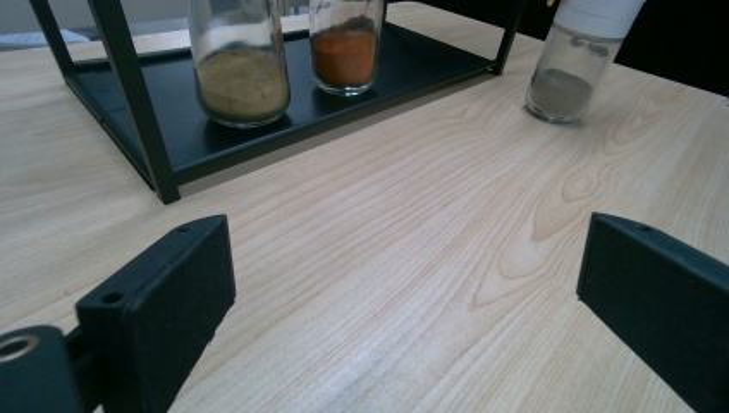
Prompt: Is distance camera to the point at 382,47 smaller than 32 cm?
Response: no

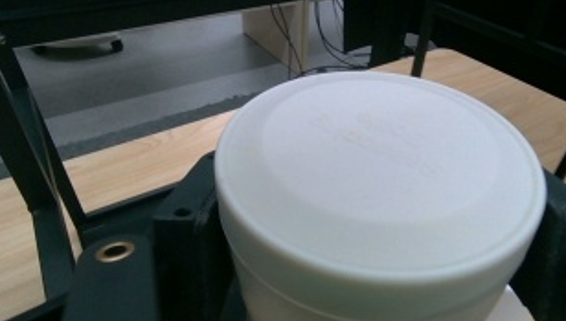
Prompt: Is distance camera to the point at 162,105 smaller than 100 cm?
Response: no

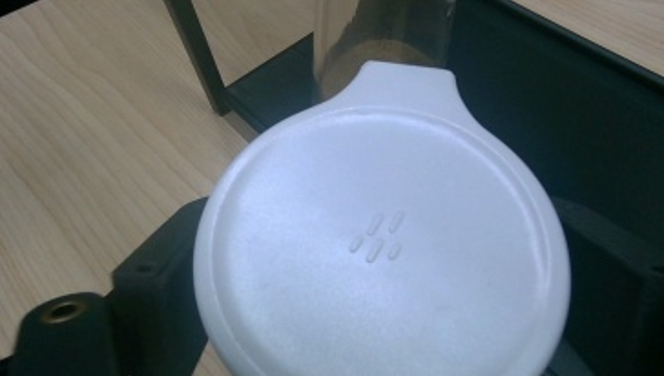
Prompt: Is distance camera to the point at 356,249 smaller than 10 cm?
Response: yes

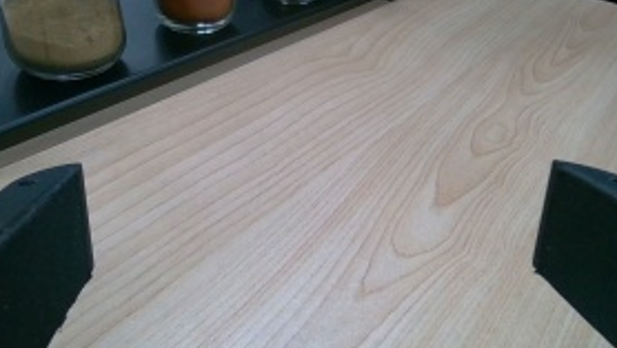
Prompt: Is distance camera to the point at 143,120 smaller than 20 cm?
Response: no

